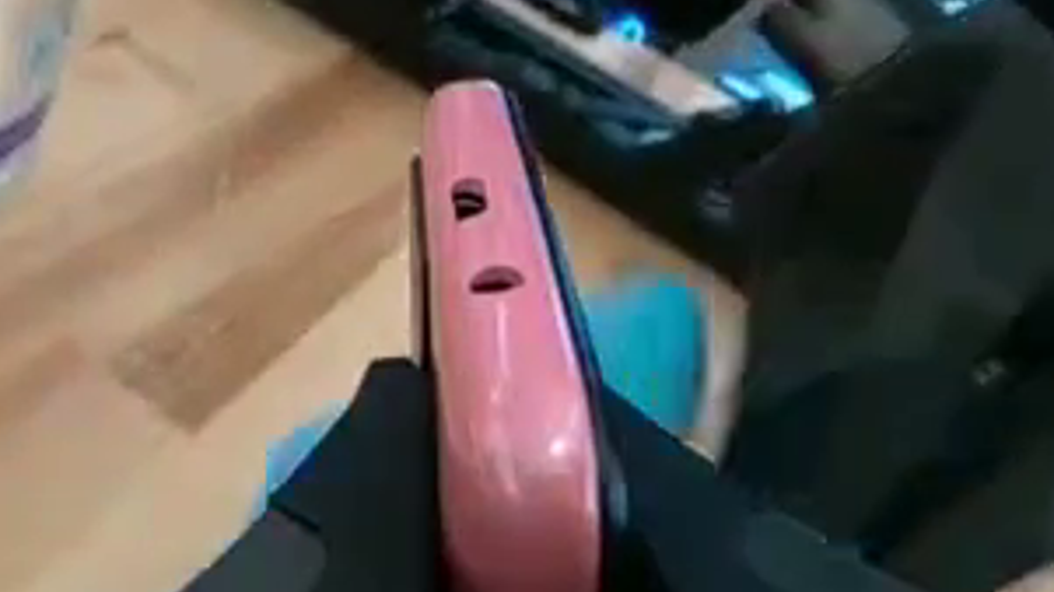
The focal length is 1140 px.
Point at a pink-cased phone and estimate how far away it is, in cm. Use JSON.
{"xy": [523, 516], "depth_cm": 7.5}
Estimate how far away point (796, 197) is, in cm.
17.0
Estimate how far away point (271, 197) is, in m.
0.355
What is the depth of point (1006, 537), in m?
0.146
